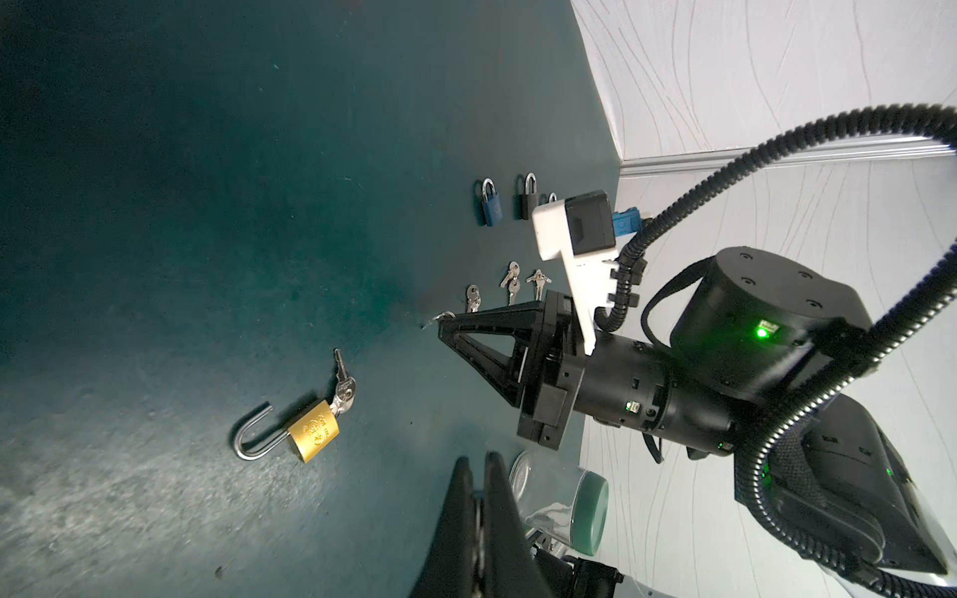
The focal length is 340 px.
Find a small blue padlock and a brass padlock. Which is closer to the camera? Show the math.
Small blue padlock: at (490, 198), depth ≈ 33.6 cm
Brass padlock: at (314, 428), depth ≈ 19.5 cm
Depths: 19.5 < 33.6
Closer: brass padlock
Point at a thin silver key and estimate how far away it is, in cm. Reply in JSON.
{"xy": [344, 397], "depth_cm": 21.5}
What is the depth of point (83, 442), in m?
0.13
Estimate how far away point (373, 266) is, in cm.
23.2
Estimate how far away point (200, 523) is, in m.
0.16
